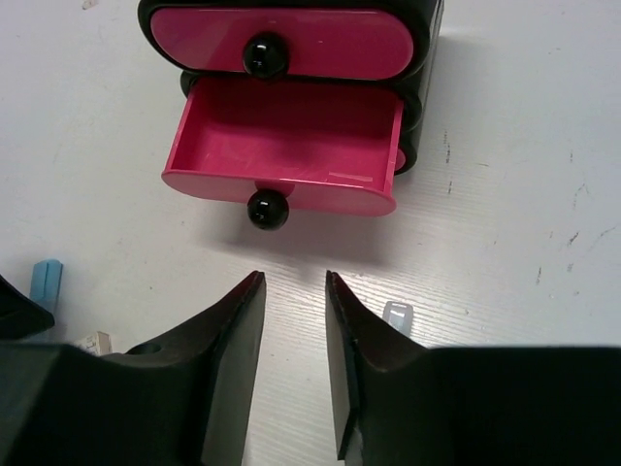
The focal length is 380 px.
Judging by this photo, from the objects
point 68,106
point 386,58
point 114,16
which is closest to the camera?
point 386,58

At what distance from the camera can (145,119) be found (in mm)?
455

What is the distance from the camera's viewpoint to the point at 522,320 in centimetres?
29.4

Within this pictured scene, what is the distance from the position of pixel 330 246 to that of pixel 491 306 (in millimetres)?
143

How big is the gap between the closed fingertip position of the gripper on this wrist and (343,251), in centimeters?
19.7

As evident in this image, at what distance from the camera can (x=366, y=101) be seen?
0.29 m

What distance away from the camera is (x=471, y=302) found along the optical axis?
0.31 m

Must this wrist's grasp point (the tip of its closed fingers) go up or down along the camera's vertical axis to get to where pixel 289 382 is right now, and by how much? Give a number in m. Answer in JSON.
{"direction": "down", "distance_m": 0.101}

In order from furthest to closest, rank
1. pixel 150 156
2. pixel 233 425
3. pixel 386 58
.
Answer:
pixel 150 156 → pixel 386 58 → pixel 233 425

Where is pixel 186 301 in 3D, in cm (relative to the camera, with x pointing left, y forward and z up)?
(11.5, 35.3, -5.8)

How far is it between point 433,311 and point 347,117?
17.0cm

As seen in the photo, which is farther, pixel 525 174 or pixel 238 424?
pixel 525 174

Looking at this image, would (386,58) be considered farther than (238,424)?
Yes

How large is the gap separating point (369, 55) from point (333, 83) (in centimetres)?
3.9

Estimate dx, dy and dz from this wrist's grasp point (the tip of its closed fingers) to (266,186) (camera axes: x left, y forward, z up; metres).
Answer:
(0.025, 0.119, 0.053)

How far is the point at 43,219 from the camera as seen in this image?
0.42 m

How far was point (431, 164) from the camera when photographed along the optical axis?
1.184 ft

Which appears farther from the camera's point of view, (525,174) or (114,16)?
(114,16)

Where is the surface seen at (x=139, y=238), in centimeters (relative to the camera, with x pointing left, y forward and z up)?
(17.7, 39.1, 0.0)

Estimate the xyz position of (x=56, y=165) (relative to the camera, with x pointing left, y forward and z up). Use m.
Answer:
(0.307, 0.455, 0.089)

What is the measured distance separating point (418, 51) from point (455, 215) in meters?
0.16

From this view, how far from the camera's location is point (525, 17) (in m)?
0.41

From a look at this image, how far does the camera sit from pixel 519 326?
292mm

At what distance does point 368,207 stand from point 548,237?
16.7cm

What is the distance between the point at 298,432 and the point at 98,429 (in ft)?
0.94

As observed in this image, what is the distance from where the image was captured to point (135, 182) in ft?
1.38

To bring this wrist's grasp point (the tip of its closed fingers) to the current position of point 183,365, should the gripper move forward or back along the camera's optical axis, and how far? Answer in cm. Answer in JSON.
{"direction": "back", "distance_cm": 8.9}
